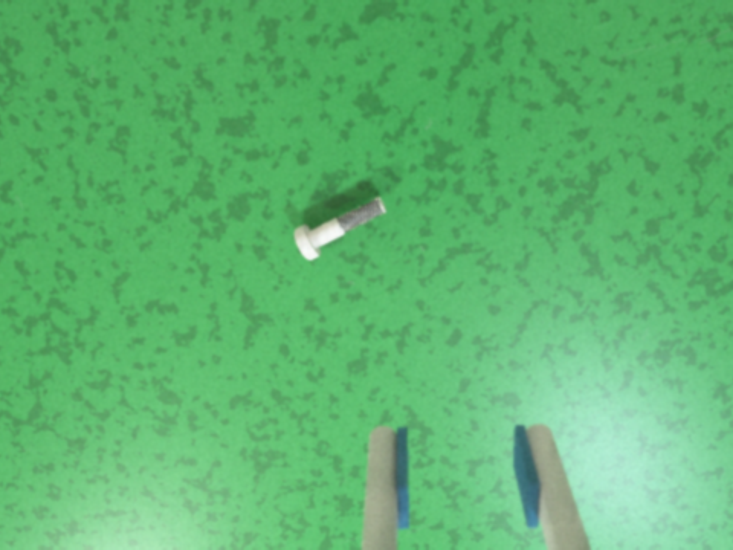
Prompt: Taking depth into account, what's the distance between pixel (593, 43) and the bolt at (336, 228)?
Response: About 10.0 cm, straight-line.

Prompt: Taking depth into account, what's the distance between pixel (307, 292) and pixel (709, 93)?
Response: About 14.8 cm, straight-line.

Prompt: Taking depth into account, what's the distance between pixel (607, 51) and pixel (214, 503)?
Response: About 21.8 cm, straight-line.

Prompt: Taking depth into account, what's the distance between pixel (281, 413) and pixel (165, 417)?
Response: About 4.4 cm, straight-line.

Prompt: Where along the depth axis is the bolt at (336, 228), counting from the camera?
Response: Somewhere near 23.7 cm.

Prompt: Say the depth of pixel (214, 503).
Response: The camera is 28.6 cm from pixel (214, 503).

